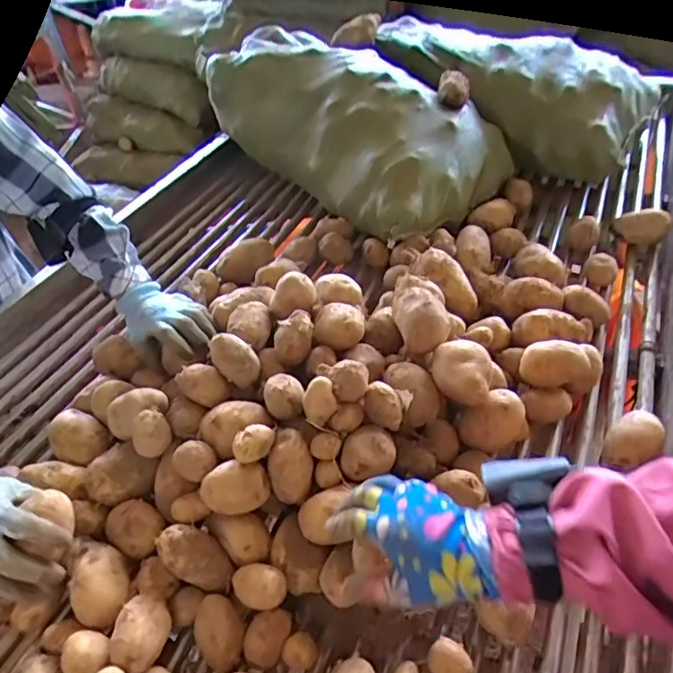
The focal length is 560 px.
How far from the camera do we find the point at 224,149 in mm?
1319

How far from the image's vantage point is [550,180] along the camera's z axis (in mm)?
1204

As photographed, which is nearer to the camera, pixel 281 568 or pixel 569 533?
pixel 569 533

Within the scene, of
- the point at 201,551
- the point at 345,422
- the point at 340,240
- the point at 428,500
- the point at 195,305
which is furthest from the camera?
the point at 340,240

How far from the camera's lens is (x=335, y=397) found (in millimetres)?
607

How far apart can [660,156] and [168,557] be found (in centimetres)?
145.4

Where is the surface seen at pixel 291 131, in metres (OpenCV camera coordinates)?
(-0.099, -0.450, 1.221)

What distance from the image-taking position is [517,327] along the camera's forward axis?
0.787 metres

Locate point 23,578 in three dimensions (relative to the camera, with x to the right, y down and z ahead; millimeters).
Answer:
(-297, 230, 529)

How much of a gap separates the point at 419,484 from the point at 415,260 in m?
0.483

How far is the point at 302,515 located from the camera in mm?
571

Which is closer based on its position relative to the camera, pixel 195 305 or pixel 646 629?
pixel 646 629

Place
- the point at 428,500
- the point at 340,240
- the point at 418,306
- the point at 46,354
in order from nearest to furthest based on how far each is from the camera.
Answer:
1. the point at 428,500
2. the point at 418,306
3. the point at 46,354
4. the point at 340,240

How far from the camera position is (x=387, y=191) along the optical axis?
1062 mm

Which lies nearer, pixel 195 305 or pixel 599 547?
pixel 599 547

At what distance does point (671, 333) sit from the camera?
32.01 inches

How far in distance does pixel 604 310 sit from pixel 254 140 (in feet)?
2.796

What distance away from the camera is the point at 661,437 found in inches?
25.44

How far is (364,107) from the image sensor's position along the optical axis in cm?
111.3

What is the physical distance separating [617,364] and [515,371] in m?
0.166

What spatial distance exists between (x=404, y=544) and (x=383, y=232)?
2.227 feet

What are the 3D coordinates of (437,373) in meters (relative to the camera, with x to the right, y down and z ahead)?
(0.118, 0.044, 0.654)

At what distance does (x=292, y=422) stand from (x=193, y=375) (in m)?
0.135
